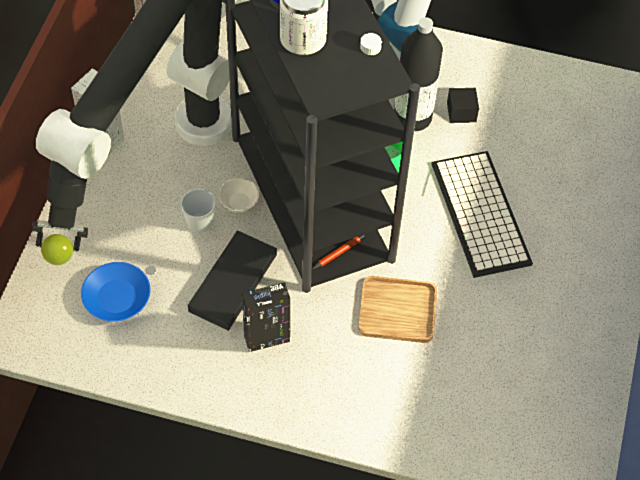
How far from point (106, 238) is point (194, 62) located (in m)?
0.415

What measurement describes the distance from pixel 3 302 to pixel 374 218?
777mm

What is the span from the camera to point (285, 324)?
257.9cm

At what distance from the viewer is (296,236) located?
9.089 ft

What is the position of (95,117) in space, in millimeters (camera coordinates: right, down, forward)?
(-423, -231, 2467)

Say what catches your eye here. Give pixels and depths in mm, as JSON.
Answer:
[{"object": "bottle", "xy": [421, 71], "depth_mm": 2767}, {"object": "plate", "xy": [115, 291], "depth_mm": 2695}]

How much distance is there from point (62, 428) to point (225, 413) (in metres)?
0.883

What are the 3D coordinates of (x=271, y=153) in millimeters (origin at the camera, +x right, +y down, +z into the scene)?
(-100, -179, 2713)

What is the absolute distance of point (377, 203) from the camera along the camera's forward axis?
265.2 cm

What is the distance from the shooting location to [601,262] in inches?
108.95

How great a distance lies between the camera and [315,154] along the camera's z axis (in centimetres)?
231.2

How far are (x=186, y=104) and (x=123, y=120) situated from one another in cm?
17.4

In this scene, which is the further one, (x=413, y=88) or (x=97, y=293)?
(x=97, y=293)

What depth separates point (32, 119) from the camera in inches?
112.91

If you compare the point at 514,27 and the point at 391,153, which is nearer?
the point at 391,153

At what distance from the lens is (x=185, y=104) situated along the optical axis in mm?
2872

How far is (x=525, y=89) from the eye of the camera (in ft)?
9.896
